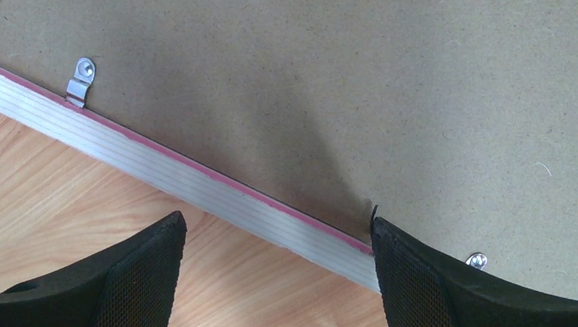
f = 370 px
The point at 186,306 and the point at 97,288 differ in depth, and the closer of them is the point at 97,288.
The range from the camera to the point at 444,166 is 0.15 metres.
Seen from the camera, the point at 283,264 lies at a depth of 0.17 metres.
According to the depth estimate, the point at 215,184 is 0.14 metres from the camera.
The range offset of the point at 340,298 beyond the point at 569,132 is 0.03 metres.
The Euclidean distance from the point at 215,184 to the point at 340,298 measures 0.08 metres.
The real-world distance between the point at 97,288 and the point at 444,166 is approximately 0.13 metres.
